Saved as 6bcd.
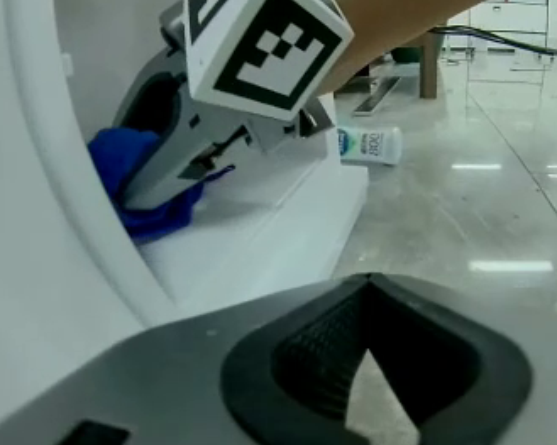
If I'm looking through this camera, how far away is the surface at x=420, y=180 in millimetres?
351
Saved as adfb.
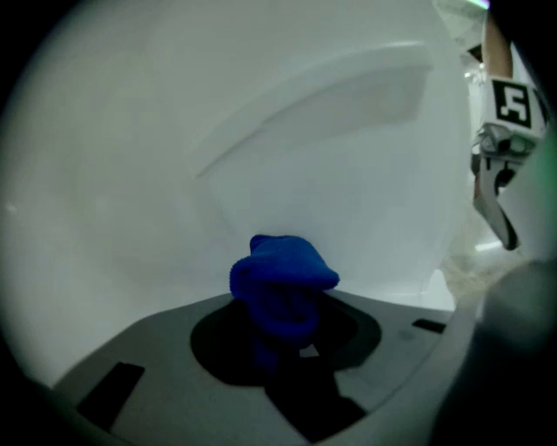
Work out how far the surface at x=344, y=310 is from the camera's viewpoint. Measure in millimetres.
55
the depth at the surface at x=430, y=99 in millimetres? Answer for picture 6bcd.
703
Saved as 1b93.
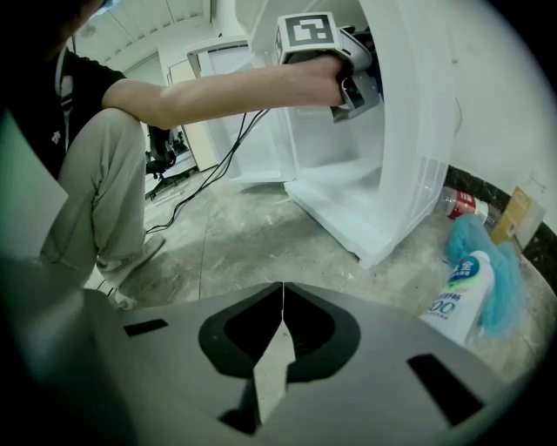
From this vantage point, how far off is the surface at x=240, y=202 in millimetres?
459
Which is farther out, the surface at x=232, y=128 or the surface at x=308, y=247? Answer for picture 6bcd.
surface at x=308, y=247
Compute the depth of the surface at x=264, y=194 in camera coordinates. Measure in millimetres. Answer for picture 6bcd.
268
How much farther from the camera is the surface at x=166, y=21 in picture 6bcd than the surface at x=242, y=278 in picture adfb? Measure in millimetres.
43
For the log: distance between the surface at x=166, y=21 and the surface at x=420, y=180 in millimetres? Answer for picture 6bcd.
374
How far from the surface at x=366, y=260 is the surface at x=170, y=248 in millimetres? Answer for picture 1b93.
497
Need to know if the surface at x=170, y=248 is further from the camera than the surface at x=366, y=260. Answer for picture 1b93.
yes
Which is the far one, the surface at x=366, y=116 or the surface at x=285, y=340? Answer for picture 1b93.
surface at x=366, y=116
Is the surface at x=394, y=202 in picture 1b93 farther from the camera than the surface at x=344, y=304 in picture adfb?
yes
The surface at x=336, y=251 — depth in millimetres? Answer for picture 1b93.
215
